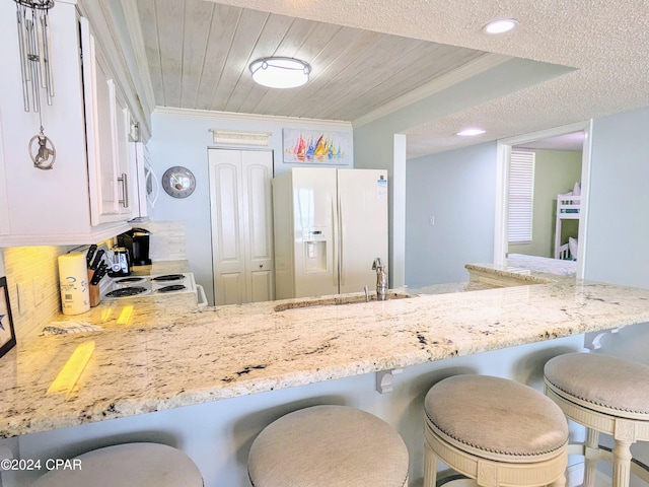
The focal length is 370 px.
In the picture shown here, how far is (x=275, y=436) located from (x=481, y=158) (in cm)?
357

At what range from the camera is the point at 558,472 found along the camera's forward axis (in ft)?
3.34

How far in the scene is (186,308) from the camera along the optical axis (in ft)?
5.69

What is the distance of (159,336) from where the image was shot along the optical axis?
108 cm

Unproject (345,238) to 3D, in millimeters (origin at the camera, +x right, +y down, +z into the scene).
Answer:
(180, -39, 3168)

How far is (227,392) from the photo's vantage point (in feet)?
2.53

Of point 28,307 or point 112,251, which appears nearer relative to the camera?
point 28,307

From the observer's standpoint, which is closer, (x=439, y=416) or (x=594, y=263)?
(x=439, y=416)

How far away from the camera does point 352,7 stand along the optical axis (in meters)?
1.16

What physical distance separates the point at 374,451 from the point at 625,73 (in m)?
1.97

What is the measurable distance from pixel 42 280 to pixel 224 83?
6.48 ft

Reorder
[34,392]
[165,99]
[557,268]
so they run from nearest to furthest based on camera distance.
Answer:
1. [34,392]
2. [165,99]
3. [557,268]

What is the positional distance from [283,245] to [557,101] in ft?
7.57

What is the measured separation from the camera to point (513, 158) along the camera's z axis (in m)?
4.79

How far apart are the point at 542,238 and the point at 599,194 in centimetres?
349

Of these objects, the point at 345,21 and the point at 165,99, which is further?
the point at 165,99

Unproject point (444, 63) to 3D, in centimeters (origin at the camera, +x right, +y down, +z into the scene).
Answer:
(76, -114, 232)

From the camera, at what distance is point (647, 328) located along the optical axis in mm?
2057

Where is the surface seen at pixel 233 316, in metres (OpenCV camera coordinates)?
(-0.32, 0.26, 1.30)

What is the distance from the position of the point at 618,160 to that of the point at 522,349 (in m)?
1.69

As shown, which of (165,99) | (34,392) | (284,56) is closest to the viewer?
(34,392)

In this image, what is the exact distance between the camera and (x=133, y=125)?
1987 millimetres

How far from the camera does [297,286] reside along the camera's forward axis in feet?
10.2
